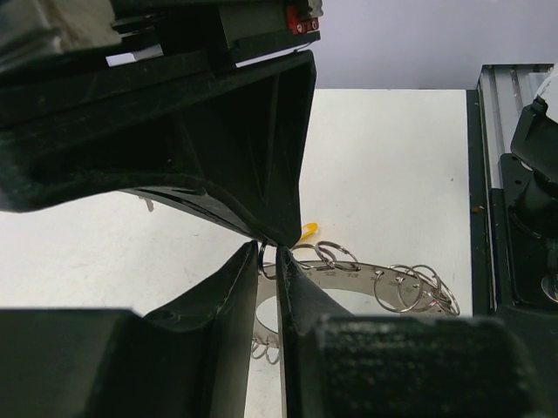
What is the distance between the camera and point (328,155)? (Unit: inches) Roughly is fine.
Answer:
19 inches.
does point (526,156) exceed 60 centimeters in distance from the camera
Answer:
Nope.
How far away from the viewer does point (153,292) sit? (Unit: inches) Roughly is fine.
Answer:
15 inches.
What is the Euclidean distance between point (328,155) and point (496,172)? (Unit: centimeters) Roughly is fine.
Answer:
21 centimeters.
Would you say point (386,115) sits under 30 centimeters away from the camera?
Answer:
Nope.
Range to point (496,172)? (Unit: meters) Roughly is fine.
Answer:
0.41 meters.
